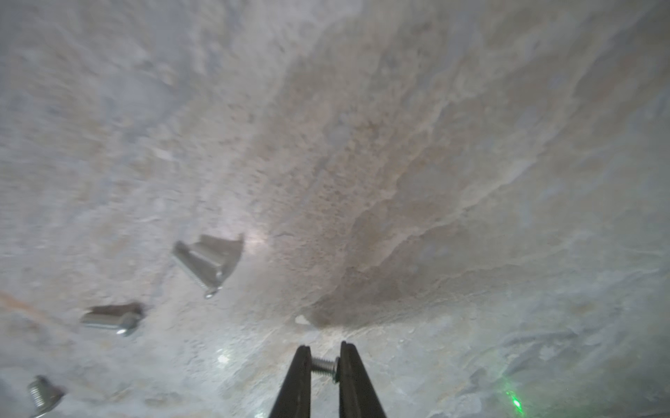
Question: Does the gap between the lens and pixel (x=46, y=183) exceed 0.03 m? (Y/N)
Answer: Y

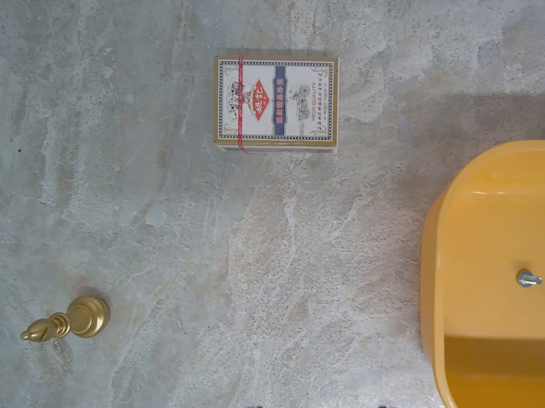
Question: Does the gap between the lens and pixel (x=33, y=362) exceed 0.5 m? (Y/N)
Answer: N

